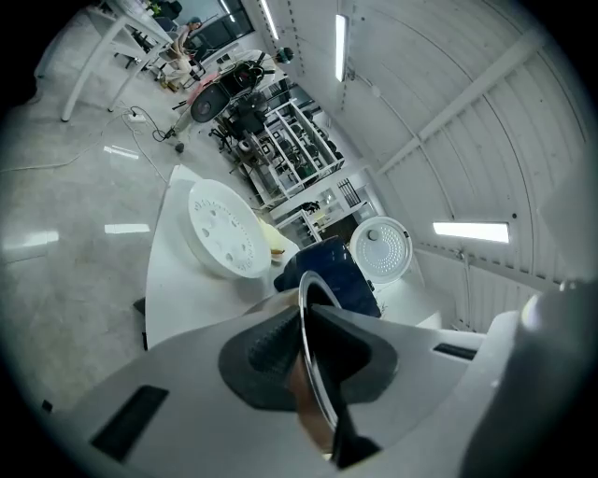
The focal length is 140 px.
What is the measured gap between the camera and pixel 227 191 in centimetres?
29.1

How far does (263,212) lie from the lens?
2.819 m

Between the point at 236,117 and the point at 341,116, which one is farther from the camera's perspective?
the point at 341,116

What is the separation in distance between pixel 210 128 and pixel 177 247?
3.646m

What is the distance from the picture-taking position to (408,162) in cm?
198.9

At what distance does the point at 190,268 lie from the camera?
16.4 cm

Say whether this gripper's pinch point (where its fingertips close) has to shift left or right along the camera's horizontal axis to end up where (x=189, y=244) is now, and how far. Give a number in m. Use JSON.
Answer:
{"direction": "left", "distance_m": 0.174}

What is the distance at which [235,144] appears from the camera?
2.664m

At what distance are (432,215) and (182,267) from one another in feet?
10.689

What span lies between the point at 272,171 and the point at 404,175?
2671mm

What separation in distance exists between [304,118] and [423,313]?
5154mm

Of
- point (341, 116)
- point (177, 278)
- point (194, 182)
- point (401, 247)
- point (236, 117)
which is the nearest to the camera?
point (177, 278)

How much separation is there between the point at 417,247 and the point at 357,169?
7.651ft

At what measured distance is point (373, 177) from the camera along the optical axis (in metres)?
2.940

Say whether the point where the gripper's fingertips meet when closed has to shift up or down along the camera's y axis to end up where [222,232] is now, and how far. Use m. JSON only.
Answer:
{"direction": "up", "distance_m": 0.063}

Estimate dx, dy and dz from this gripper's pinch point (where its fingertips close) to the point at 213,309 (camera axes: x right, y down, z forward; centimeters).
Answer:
(-13.2, 4.7, 5.5)

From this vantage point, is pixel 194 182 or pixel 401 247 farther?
pixel 401 247

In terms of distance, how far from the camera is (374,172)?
9.532 ft

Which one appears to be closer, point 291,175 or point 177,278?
point 177,278

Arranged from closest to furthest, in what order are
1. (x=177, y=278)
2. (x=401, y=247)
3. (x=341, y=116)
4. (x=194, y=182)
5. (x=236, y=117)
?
(x=177, y=278)
(x=194, y=182)
(x=401, y=247)
(x=236, y=117)
(x=341, y=116)

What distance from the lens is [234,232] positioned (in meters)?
0.304

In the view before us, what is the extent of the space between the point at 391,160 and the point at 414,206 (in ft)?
3.688

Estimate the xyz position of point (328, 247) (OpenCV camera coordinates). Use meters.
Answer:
(0.062, 0.025, 0.338)

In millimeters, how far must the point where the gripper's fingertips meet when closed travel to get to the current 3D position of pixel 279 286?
271

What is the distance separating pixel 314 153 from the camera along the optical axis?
2.736 m

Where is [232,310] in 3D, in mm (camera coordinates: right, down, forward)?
(-112, 116, 196)

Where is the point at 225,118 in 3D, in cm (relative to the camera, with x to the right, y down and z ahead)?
(-153.6, -238.8, 209.8)
